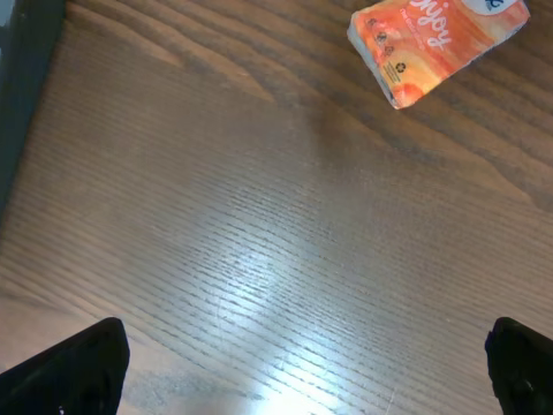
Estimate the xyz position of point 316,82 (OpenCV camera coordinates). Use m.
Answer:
(0.024, -0.073, 0.216)

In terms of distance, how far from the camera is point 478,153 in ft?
0.674

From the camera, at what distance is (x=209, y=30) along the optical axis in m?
0.223

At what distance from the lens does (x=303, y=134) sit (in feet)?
0.727

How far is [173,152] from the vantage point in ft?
0.778

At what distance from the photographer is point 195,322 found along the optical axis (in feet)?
0.824

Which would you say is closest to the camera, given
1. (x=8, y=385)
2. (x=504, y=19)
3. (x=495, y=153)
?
(x=8, y=385)

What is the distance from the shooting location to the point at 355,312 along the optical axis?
0.231 m

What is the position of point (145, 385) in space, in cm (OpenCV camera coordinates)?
(-9.0, 12.3, 26.5)

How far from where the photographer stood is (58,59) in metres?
0.241

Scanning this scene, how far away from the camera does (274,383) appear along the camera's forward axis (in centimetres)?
24.8

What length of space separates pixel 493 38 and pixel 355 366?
202 mm

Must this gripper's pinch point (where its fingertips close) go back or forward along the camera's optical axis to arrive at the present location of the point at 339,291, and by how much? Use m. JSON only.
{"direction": "forward", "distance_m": 0.136}

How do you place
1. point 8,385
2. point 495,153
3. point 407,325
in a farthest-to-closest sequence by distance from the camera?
point 407,325, point 495,153, point 8,385

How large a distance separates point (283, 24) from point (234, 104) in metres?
0.054

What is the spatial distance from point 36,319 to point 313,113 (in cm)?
23.8

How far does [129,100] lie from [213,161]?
0.065 m

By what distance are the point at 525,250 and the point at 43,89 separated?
1.025ft

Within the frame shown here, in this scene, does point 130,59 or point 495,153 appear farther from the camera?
point 130,59

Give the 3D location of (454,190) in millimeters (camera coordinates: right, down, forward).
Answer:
(104, -10, 211)

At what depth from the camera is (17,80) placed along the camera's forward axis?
0.715ft

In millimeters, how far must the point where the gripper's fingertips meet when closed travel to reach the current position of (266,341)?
159

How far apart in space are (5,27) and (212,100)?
104 mm

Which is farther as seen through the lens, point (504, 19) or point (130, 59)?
point (130, 59)

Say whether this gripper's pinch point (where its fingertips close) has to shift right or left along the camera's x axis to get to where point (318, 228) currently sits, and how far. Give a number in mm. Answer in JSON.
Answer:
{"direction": "right", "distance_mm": 20}

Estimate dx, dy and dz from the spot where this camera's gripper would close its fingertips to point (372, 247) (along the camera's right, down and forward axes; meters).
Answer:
(0.053, -0.010, 0.129)

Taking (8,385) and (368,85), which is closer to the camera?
(8,385)
